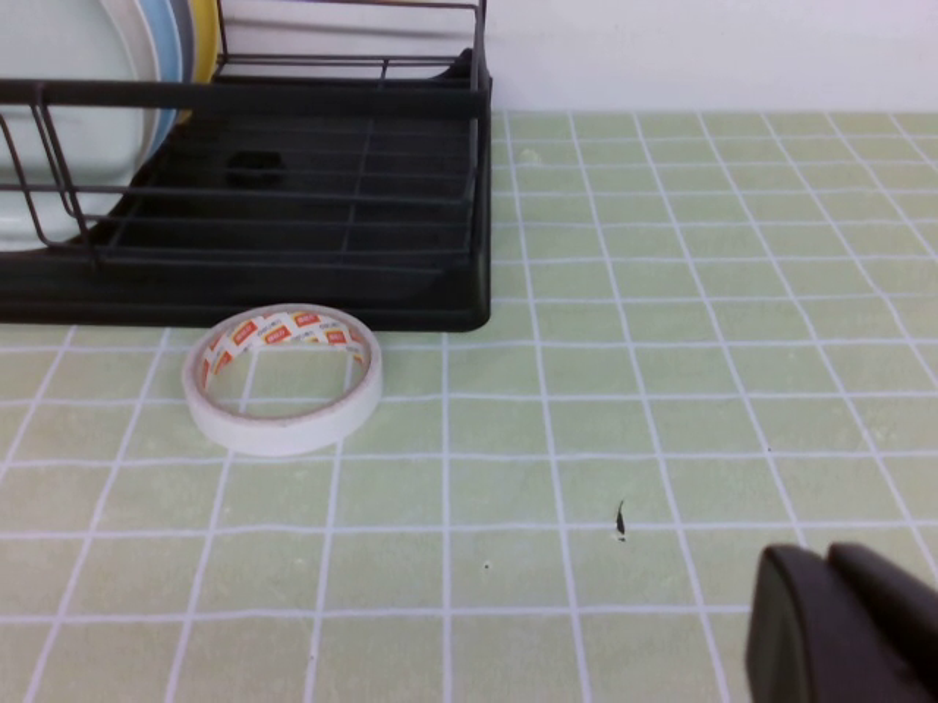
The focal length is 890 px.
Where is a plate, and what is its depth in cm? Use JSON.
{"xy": [50, 37], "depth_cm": 45.9}
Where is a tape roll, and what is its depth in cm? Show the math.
Position in the image: (290, 435)
Endpoints: (184, 397), (381, 364)
Apparent size = sqrt((381 - 184)**2 + (397 - 364)**2) = 200 px
Physical size ~ 8.5 cm
Distance = focal length * physical size / apparent size = 890 * 8.5 / 200 = 37.8 cm
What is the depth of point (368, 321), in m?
0.437
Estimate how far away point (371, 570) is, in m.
0.331
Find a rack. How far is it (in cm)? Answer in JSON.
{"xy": [317, 169], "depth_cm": 53.7}
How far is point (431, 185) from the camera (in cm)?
52.9
